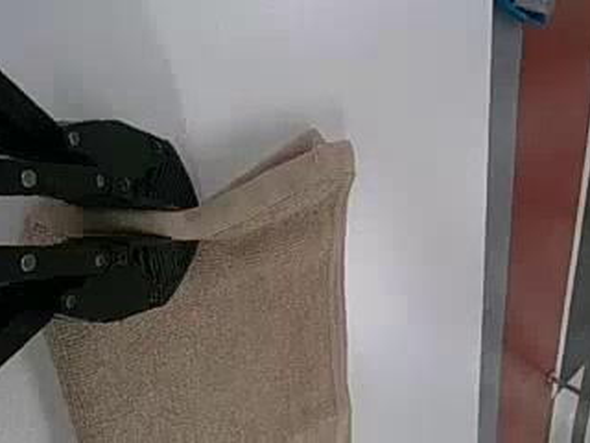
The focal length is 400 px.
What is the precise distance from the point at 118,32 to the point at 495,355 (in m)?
2.56

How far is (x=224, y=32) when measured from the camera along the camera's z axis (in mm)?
192

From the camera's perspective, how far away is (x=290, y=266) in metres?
0.25

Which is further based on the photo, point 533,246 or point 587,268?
point 587,268

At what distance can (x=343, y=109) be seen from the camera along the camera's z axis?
9.42 inches

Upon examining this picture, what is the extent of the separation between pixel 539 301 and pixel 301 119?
272.5 centimetres

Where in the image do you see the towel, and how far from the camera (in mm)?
[249, 340], 247 mm

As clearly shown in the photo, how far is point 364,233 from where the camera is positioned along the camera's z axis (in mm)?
273

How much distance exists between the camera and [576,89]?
2.02 m

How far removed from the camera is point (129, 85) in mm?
177

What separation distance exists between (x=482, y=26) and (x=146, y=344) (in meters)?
0.31

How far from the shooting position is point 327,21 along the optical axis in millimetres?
219

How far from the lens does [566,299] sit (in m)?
2.63

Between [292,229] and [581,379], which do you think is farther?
[581,379]

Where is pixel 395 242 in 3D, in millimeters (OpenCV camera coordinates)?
(75, 16, 293)

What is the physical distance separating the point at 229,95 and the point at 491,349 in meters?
2.43

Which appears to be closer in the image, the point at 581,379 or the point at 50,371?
the point at 50,371

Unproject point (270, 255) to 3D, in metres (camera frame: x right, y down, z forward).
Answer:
(-0.014, 0.020, 0.236)
